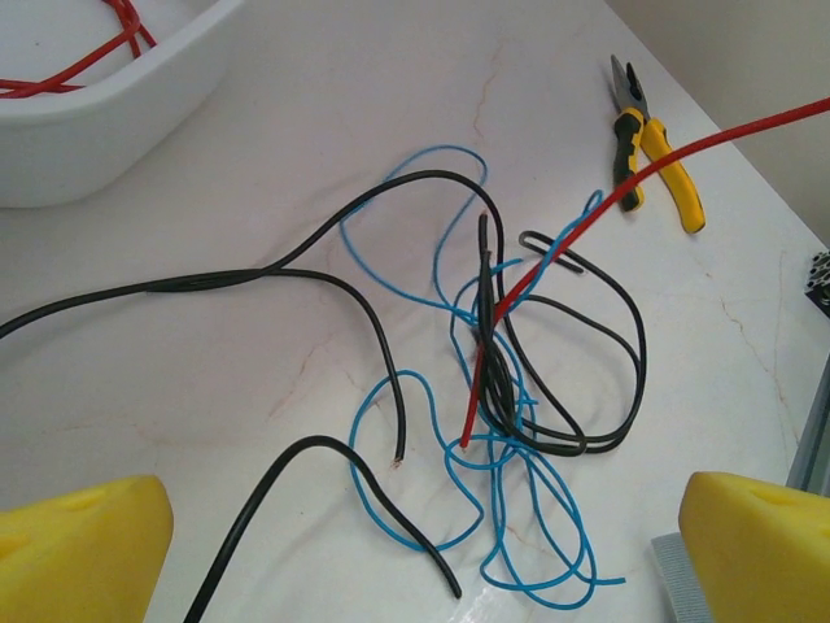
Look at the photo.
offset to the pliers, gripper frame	right 15.6 centimeters, up 3.2 centimeters, forward 32.0 centimeters
